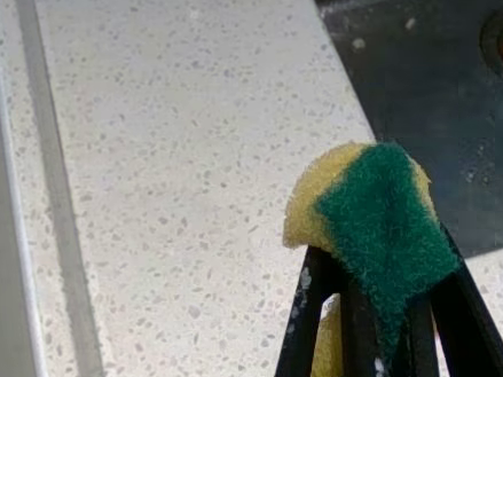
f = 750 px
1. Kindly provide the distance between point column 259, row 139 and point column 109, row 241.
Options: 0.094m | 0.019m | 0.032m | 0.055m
0.094m
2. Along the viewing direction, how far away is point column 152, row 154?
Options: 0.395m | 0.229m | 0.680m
0.395m
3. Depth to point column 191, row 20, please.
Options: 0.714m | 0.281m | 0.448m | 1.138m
0.448m
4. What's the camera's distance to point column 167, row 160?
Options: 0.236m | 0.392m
0.392m
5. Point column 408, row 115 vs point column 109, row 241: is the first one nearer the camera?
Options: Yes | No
No
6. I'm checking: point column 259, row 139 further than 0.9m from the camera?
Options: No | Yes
No
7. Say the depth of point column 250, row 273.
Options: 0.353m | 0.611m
0.353m
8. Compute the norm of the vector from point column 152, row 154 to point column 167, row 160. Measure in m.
0.009m
